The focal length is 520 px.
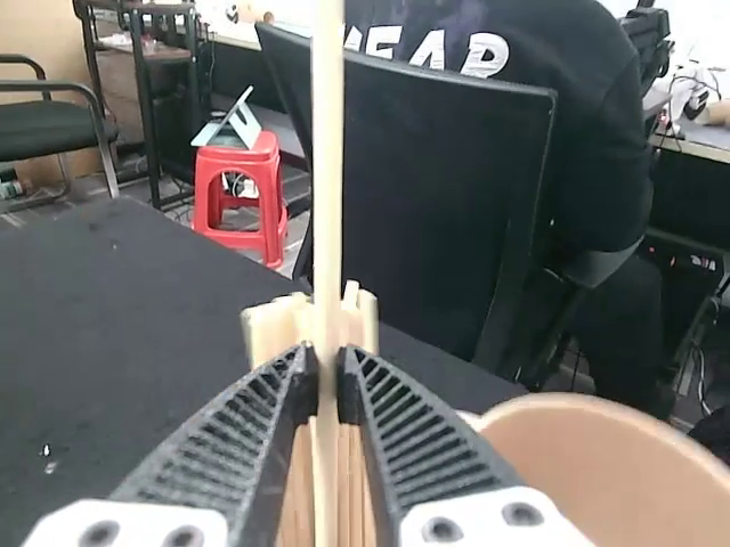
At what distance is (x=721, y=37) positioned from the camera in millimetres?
1275

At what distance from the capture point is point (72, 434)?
0.344 m

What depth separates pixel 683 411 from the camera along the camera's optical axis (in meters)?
1.319

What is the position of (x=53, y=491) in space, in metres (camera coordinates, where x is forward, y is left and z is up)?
(0.309, 0.182, -0.135)

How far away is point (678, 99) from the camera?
4.146 ft

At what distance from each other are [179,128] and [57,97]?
15.86 inches

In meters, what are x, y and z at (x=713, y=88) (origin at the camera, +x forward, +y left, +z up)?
(1.244, -0.855, 0.428)

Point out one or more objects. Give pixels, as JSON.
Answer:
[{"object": "chopstick", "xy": [327, 171]}]

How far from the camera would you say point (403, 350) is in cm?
43.3

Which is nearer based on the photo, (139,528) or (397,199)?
(139,528)

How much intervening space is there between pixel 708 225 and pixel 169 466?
61.38 inches

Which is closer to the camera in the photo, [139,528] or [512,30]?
[139,528]

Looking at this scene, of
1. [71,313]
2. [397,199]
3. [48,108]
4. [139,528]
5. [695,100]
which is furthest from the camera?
[48,108]

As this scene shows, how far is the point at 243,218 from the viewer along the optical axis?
5.979ft

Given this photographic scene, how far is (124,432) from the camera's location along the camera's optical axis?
0.348 m

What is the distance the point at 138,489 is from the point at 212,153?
5.036 feet

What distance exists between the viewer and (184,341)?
1.399 ft

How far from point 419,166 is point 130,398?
1.351 ft
